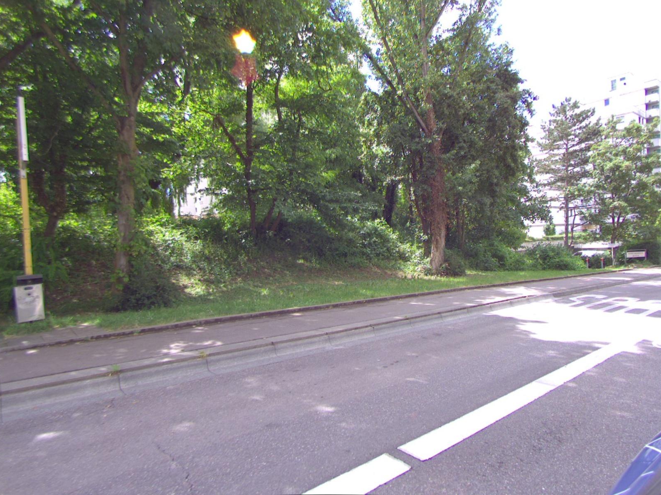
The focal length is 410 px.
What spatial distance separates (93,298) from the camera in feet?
32.1

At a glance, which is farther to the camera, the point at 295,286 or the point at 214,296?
the point at 295,286

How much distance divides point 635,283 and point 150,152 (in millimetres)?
17581

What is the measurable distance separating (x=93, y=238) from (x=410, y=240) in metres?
14.2

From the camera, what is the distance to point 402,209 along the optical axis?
1479 inches

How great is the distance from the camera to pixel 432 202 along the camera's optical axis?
16.6 metres

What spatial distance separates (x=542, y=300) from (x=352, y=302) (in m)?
5.29

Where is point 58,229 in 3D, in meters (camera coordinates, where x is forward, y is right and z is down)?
(12.14, -8.06, -0.51)

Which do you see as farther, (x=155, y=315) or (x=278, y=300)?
(x=278, y=300)

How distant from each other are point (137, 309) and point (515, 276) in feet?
43.9

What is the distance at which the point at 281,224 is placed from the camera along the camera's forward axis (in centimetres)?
1815

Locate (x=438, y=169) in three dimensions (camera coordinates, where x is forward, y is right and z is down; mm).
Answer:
(16404, 4307, -2993)

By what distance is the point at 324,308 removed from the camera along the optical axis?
8.69m

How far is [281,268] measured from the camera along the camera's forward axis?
46.7 feet

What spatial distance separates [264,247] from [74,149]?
734 cm

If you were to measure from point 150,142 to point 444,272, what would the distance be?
11580 mm

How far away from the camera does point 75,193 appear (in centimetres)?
1821

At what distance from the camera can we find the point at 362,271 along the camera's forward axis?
51.8ft

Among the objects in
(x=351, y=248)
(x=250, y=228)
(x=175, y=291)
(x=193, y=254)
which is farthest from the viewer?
(x=351, y=248)

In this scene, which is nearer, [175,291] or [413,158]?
[175,291]

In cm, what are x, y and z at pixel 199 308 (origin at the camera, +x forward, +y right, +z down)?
(812, -259, 116)

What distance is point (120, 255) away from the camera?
28.2ft

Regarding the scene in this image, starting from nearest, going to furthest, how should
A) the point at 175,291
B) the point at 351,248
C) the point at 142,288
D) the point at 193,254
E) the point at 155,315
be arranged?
the point at 155,315, the point at 142,288, the point at 175,291, the point at 193,254, the point at 351,248
